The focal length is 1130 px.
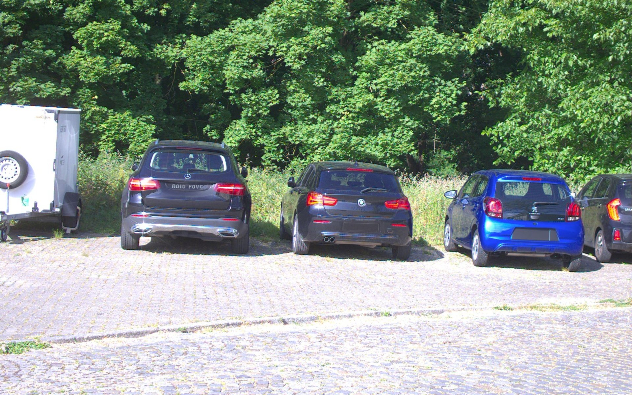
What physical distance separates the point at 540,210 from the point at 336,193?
303 centimetres

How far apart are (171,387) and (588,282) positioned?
9499 millimetres

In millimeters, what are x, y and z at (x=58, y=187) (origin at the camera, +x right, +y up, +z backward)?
(-3911, 98, -17284)

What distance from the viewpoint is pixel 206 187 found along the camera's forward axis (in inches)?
627

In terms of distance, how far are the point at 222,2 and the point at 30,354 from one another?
1012 inches

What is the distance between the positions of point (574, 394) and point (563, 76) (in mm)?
20683

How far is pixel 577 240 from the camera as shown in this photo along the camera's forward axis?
1656 centimetres

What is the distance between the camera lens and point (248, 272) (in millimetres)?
14293

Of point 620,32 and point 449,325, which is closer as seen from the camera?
point 449,325

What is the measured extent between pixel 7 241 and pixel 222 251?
311cm

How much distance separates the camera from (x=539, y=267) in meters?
17.2

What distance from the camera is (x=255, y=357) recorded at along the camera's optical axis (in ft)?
28.1

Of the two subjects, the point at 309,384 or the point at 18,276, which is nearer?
the point at 309,384

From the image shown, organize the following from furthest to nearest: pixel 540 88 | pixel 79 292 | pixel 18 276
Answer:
pixel 540 88, pixel 18 276, pixel 79 292

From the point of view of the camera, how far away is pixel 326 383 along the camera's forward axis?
7580mm

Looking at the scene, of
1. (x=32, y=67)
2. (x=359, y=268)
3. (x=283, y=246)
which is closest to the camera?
(x=359, y=268)

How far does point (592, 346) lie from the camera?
9810mm

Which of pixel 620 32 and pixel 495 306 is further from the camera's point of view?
pixel 620 32

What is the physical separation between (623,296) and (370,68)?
18515 millimetres

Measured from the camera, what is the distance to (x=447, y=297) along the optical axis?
12949 millimetres

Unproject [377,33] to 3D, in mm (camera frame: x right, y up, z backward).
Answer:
(1983, 4958, -35206)

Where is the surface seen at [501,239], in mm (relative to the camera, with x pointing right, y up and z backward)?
(2737, -668, -16496)

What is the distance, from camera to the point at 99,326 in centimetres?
977
